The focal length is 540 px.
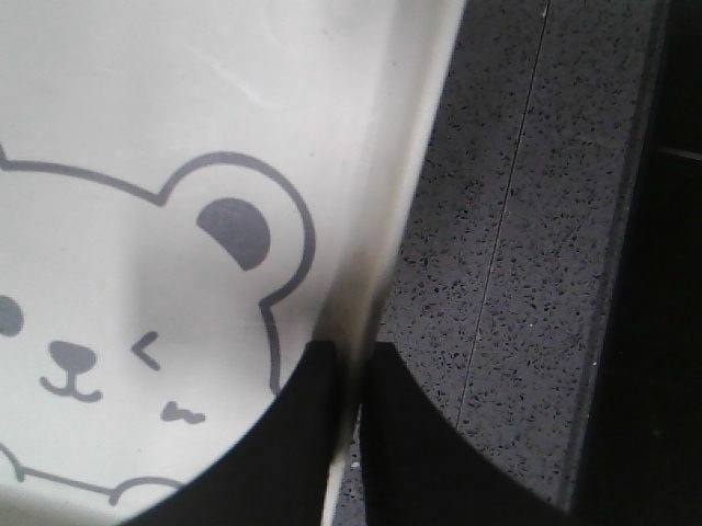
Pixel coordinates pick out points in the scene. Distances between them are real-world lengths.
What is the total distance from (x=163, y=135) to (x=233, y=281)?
0.035m

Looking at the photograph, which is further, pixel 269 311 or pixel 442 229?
pixel 442 229

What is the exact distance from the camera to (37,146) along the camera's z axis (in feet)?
0.398

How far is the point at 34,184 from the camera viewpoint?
0.403 ft

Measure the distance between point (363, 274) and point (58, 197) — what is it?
0.230 ft

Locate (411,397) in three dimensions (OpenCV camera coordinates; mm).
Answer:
(10, 26, 92)

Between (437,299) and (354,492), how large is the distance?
0.105 m

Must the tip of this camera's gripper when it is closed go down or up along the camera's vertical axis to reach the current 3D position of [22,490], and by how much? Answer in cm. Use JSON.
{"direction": "down", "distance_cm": 3.5}

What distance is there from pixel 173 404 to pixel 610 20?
259 millimetres

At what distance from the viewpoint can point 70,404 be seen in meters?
0.136

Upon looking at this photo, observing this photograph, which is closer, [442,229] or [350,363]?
[350,363]

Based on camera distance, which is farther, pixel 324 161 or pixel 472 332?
pixel 472 332

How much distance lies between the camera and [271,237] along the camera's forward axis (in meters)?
0.121

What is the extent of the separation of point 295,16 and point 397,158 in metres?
0.036

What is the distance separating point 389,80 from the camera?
0.118m

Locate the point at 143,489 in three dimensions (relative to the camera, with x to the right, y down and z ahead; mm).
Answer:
(-53, 63, 140)

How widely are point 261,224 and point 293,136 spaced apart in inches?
0.81

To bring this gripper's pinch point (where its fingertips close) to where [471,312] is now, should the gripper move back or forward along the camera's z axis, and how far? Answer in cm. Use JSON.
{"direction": "forward", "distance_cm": 14.2}

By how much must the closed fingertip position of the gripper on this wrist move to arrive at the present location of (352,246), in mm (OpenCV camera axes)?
(1, -29, 1)

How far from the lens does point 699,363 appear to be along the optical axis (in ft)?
0.879

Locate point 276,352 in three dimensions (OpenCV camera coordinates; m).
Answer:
(-0.017, 0.026, 0.126)

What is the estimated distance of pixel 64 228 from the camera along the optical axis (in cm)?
12.4

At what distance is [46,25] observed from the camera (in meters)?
0.114

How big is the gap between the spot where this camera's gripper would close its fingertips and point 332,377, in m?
0.022

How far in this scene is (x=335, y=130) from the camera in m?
0.118
